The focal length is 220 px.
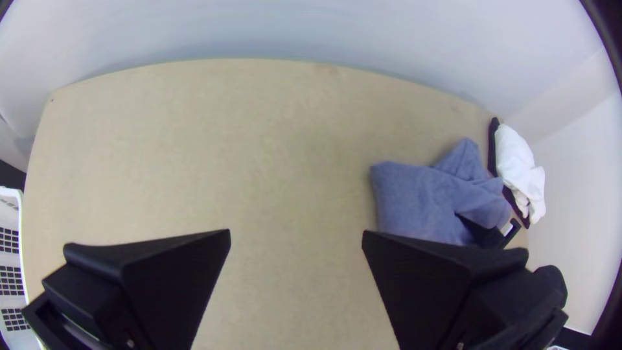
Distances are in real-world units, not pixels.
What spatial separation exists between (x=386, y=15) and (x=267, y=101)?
0.247 metres

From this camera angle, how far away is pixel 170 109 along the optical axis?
0.887 ft

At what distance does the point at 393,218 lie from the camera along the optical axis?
0.841 feet

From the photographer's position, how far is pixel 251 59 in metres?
0.317

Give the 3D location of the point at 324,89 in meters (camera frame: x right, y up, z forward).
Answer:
(0.045, 0.138, 0.324)

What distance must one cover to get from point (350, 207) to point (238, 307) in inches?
7.31

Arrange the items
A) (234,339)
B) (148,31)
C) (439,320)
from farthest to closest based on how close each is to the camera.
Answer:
(148,31) > (234,339) > (439,320)

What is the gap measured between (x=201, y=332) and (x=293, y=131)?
0.283 metres

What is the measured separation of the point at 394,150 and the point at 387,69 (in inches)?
8.18

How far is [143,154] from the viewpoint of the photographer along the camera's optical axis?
0.809 feet

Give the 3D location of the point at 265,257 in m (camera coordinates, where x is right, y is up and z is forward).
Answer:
(-0.034, -0.090, 0.244)

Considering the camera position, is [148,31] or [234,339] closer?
[234,339]

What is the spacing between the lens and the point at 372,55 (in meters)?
0.362

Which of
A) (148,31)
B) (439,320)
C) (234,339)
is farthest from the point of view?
(148,31)

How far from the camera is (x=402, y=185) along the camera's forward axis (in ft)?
0.879

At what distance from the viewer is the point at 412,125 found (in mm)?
341

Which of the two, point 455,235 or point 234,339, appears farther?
point 455,235

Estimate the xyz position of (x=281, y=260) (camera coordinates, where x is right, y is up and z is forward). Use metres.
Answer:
(-0.016, -0.093, 0.246)

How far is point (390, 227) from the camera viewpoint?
0.255 m

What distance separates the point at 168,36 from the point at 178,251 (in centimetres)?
35.9

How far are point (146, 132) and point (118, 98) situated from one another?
0.100 meters

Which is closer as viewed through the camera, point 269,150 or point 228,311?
point 228,311

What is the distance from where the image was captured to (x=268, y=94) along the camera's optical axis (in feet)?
0.994
